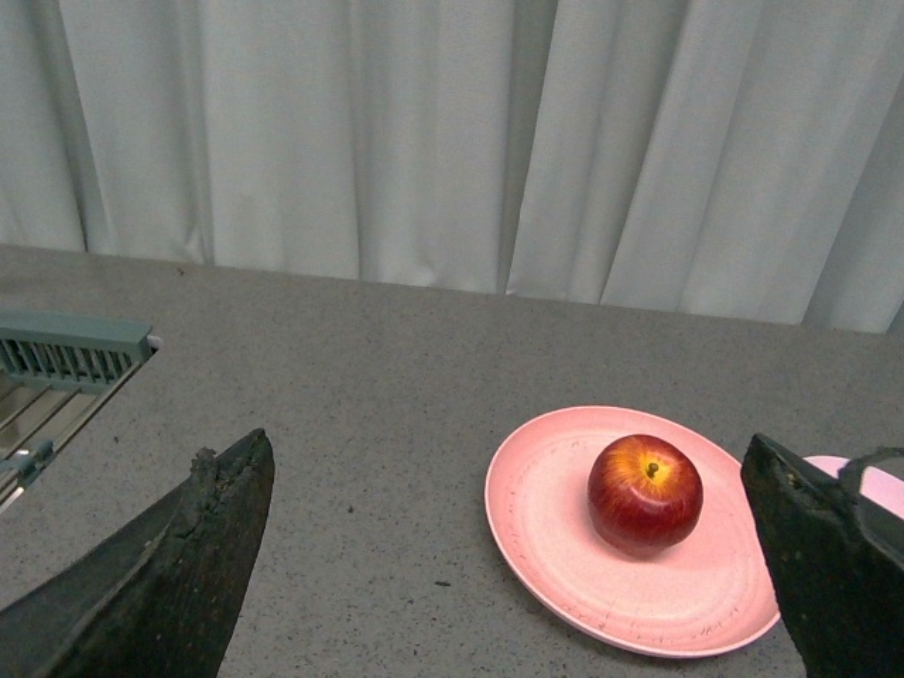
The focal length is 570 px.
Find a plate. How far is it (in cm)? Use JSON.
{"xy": [701, 599], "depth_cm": 38.5}
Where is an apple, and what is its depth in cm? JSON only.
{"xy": [644, 488], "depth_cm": 38.6}
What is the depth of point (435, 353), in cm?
63.2
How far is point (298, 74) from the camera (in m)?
0.635
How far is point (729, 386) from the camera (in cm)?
61.5
